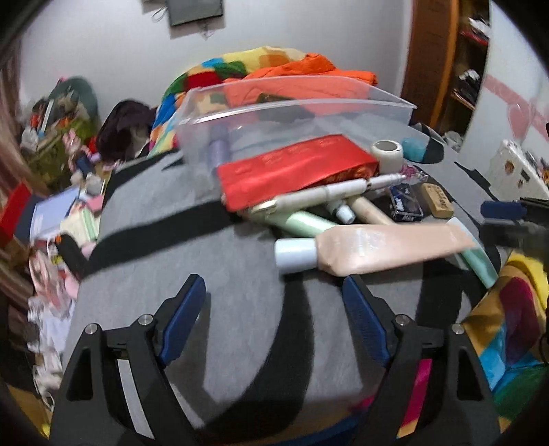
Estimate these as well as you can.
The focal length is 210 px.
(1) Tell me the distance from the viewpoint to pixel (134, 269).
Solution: ~13.2cm.
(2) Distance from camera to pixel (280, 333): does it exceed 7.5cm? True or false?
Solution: True.
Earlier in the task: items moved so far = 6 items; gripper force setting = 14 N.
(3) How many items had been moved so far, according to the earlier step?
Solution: 6 items
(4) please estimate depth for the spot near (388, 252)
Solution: ~11.0cm.
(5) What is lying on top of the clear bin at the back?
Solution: An orange cloth-like item is lying on or just behind the top of the clear bin.
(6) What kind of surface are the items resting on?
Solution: They are on a grey surface with black stripes.
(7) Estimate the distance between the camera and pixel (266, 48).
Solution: ~71.3cm.
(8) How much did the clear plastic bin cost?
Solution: The photo doesn't show what the bin cost, so I can't tell.
